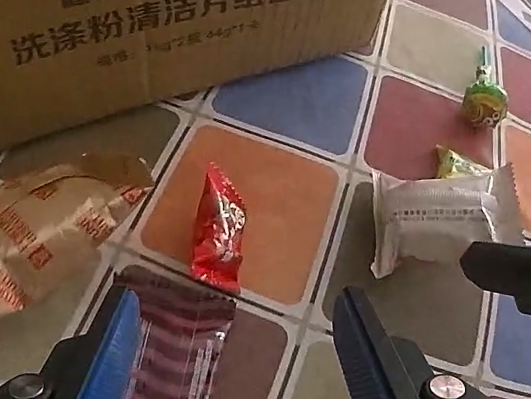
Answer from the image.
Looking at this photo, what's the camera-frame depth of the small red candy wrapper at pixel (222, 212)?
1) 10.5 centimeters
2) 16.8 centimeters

2)

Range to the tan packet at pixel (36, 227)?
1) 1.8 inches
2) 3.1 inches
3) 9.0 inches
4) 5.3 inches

4)

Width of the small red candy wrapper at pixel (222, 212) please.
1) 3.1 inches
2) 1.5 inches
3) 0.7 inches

3)

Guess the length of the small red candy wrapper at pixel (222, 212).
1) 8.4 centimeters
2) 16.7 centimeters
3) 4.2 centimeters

3)

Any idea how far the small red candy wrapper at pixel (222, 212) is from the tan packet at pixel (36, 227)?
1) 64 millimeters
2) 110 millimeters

1)

